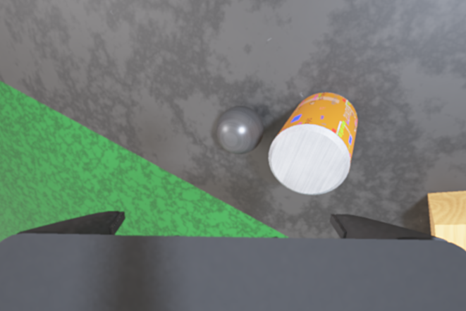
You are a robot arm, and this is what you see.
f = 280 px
the block lateral displacement from the fingertips (cm; count right as positive)	23
the can horizontal offset from tool tip (cm; count right as positive)	8
end effector approach distance the can (cm)	11
planar gripper move to the spot at pixel [106, 99] (cm; use signs: + is right and down)	(-21, -2)
end effector line-up move for the spot at pixel [421, 95] (cm; positive means right and down)	(20, -5)
gripper translation to the spot at pixel [261, 61] (cm; count right and down and forward as positive)	(4, -8, 24)
